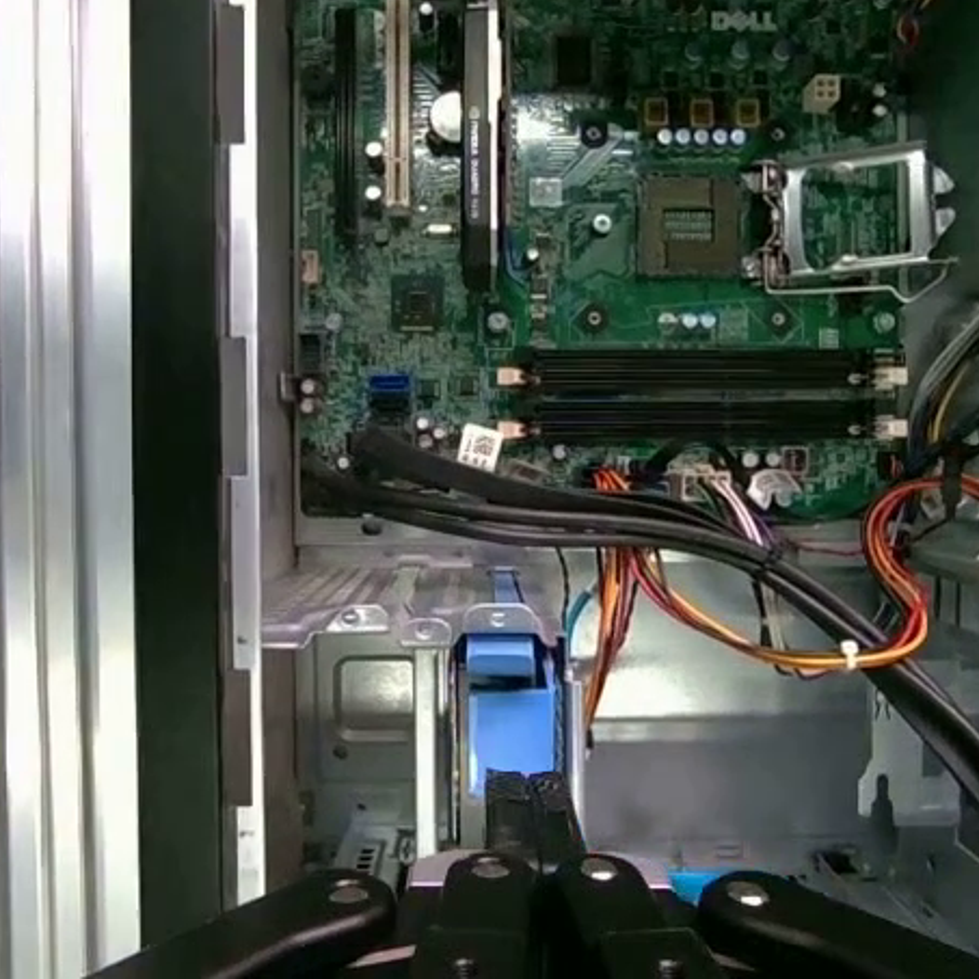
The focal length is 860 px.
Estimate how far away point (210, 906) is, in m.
0.190
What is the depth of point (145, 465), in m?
0.189
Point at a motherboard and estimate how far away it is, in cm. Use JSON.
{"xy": [552, 126], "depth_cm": 34.3}
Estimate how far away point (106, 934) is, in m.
0.364
